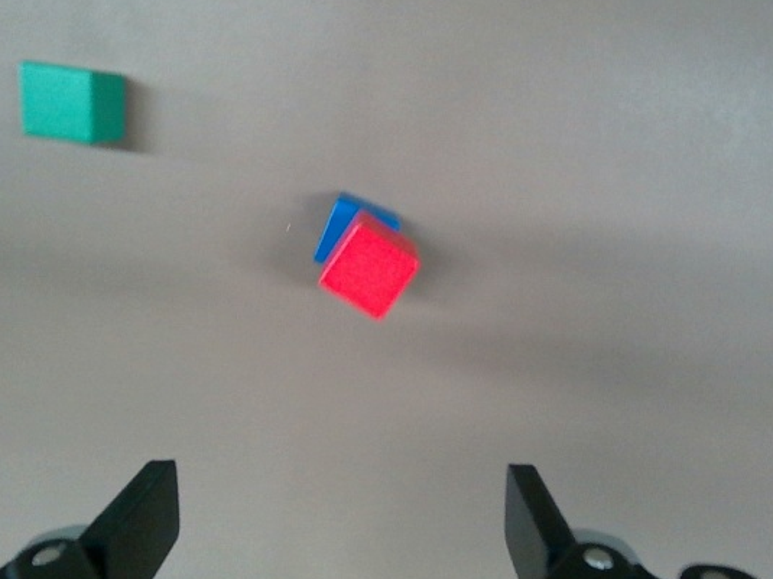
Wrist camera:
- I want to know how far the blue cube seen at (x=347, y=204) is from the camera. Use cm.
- 40.3 cm.
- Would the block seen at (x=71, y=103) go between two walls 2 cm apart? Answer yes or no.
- No.
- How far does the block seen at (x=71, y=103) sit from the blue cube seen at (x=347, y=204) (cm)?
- 19.7 cm.
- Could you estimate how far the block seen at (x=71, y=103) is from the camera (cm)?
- 37.2 cm.
